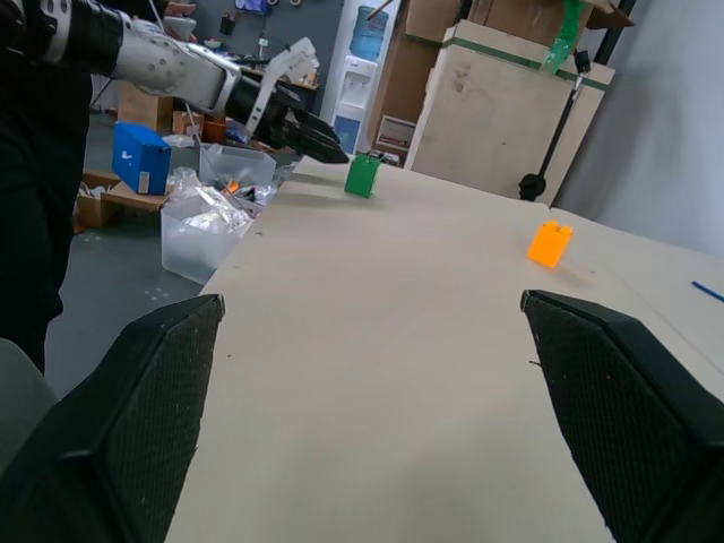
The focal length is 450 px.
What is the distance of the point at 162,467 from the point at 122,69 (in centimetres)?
44.1

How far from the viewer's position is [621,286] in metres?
0.485

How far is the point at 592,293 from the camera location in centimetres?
44.3

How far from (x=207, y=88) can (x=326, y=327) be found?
0.309 metres

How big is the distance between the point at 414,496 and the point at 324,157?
42.8 cm

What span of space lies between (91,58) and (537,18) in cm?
115.4

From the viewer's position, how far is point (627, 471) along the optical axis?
0.067 m

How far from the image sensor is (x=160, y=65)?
1.367 ft

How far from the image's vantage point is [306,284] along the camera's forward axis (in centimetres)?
31.5

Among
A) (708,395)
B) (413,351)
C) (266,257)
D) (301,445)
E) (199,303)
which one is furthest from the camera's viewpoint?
(266,257)

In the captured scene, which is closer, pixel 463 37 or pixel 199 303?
pixel 199 303

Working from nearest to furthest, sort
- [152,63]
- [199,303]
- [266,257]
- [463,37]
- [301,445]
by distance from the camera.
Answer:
1. [199,303]
2. [301,445]
3. [266,257]
4. [152,63]
5. [463,37]

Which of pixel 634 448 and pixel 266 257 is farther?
pixel 266 257

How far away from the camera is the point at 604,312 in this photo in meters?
0.079

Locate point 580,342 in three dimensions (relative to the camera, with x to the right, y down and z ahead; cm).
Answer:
(4.0, 1.3, 8.0)

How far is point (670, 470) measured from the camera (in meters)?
0.059

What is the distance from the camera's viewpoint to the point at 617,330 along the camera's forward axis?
0.073m

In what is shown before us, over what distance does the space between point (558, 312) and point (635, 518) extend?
0.037 m

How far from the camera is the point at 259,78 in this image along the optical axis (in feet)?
1.558

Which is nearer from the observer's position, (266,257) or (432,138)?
(266,257)

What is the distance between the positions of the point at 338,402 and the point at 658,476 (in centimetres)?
16.9

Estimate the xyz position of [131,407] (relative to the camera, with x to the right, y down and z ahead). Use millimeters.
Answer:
(-30, 19, 60)

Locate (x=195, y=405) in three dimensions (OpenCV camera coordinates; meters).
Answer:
(-0.031, 0.026, 0.084)
